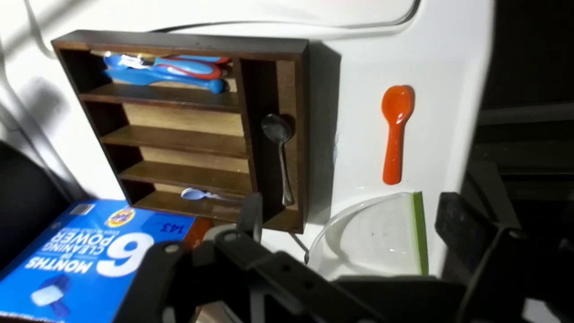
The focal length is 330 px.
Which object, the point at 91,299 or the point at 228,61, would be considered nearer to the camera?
the point at 228,61

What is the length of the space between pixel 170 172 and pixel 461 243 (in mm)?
468

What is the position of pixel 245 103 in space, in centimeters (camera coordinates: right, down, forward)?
(-5.2, -7.2, 38.9)

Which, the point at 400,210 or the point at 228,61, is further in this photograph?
the point at 400,210

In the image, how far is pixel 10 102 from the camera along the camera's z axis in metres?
0.54

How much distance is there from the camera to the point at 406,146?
0.43 m

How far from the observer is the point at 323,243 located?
569mm

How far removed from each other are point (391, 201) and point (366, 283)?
1.352 ft

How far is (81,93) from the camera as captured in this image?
0.43 m

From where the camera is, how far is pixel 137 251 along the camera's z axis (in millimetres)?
531

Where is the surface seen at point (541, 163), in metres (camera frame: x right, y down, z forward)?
(0.861, -0.002, 1.126)

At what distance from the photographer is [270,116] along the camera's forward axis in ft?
1.38

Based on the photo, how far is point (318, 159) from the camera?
0.49 m

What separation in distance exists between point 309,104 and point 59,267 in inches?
18.24

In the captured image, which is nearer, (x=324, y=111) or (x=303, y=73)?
(x=303, y=73)

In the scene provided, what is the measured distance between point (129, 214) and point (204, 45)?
38.0 cm

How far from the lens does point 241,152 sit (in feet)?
1.45

